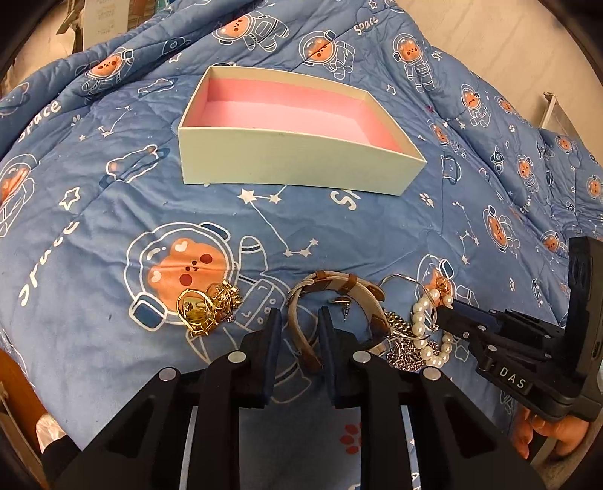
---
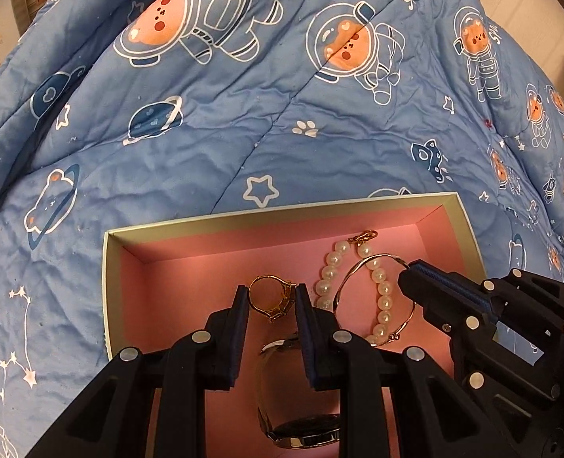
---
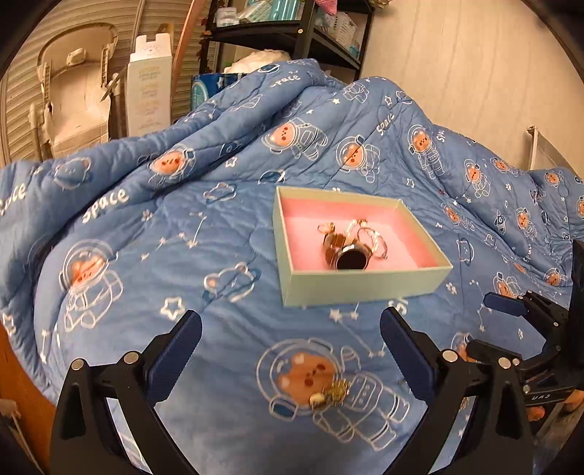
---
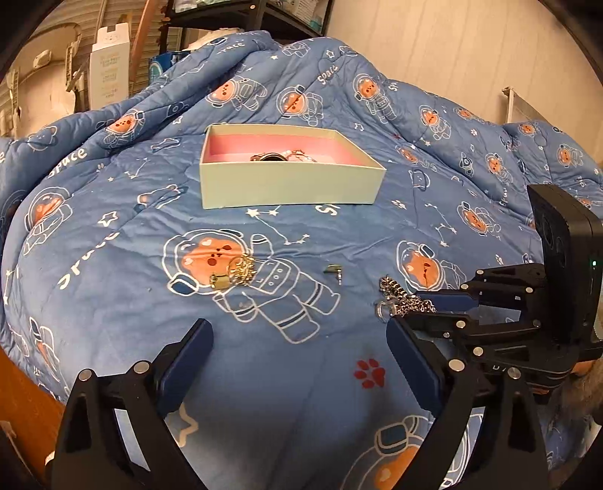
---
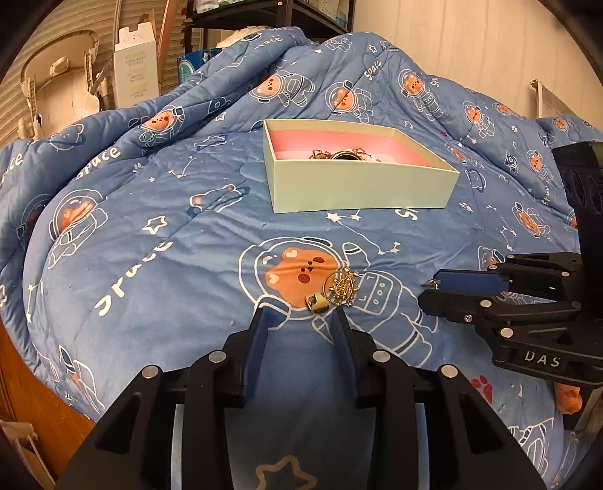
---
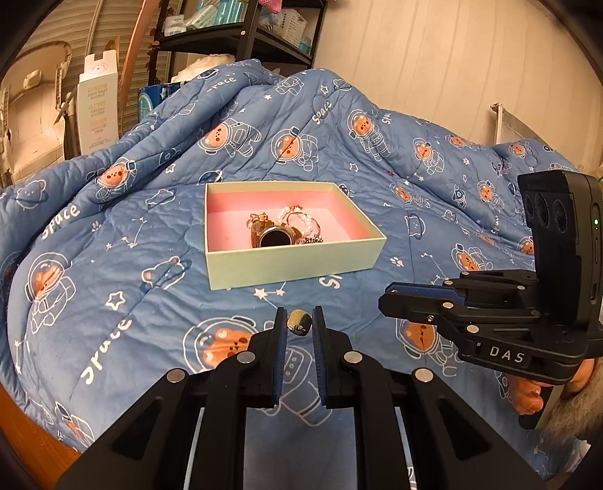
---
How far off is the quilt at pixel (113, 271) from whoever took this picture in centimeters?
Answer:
19.0 centimeters
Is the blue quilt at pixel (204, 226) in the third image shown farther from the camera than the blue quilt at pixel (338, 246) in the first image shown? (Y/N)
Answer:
Y
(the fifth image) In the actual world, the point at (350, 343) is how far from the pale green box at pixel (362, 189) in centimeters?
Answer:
14.6 centimeters
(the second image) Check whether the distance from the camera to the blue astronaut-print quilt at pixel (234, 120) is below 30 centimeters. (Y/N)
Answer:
Y
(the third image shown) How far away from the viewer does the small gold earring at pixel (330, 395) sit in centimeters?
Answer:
14.3 centimeters
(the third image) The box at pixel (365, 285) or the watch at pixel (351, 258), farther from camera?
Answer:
The watch
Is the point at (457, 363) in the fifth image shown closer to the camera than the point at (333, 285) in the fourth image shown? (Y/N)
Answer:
Y
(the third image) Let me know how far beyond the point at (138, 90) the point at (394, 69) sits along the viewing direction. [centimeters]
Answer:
58.7 centimeters
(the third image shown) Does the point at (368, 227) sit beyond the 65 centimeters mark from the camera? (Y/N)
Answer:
N
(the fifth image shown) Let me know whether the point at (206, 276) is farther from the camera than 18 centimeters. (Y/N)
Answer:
N
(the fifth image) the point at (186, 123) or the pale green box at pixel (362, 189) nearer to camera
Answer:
The pale green box at pixel (362, 189)
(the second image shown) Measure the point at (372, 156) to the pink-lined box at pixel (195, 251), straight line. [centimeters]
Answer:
15.6 centimeters
